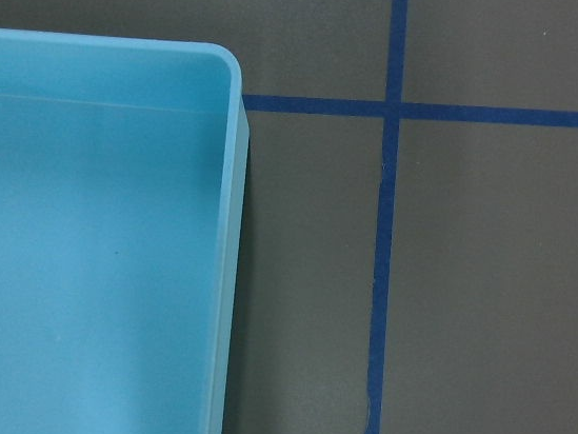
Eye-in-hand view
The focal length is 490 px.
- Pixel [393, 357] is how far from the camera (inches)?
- 12.4in
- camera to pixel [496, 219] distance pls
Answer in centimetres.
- 31.3cm
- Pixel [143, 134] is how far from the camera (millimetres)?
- 319mm
